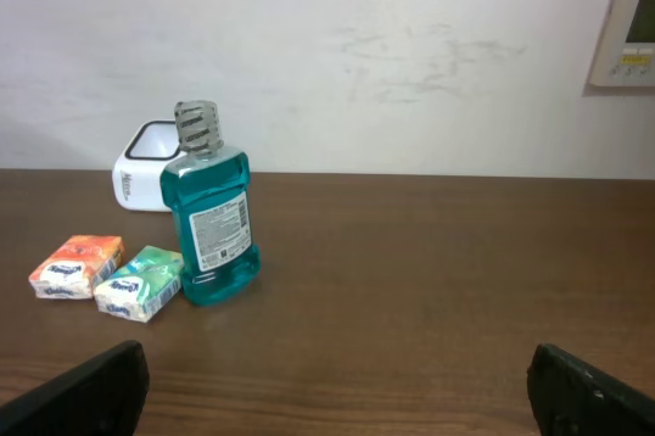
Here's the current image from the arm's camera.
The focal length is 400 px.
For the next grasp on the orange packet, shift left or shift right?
left
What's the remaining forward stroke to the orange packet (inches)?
9.4 inches
